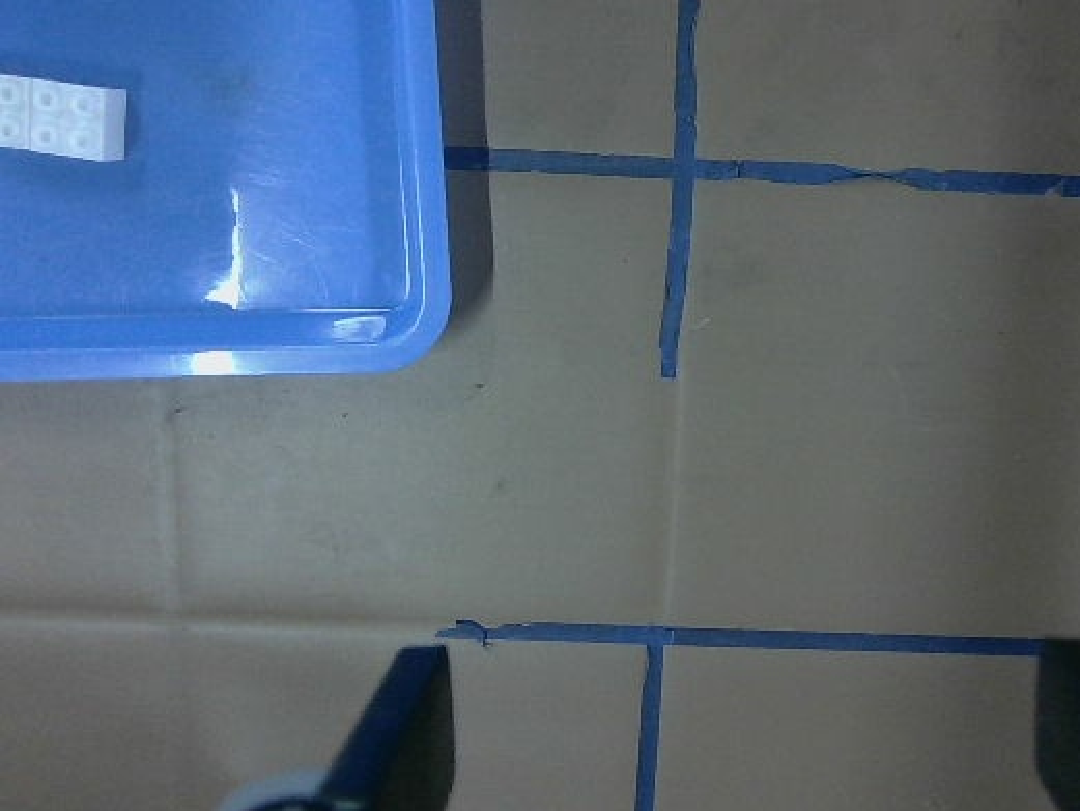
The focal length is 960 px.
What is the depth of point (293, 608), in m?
0.494
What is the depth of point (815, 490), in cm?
48.7
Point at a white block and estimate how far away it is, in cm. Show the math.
Location: (57, 119)
Opposite edges: (56, 153), (66, 84)
Apparent size = sqrt((66 - 56)^2 + (153 - 84)^2) = 70 px
True size ≈ 3.1 cm
Distance = focal length * true size / apparent size = 960 * 3.1 / 70 = 42.5 cm
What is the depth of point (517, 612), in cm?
49.7
